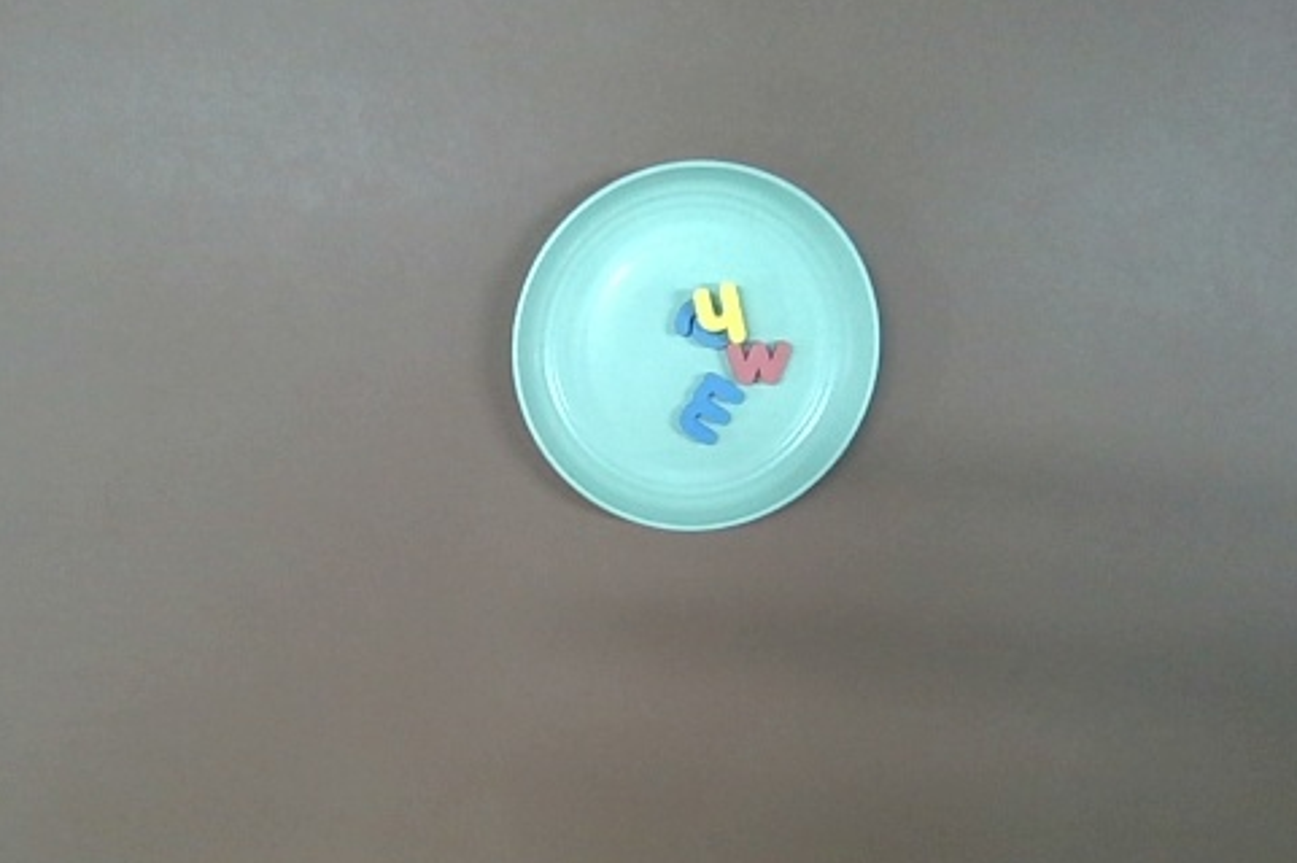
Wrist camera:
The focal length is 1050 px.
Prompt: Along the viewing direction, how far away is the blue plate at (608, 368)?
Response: around 59.6 centimeters

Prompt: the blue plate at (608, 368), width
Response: around 19.8 centimeters

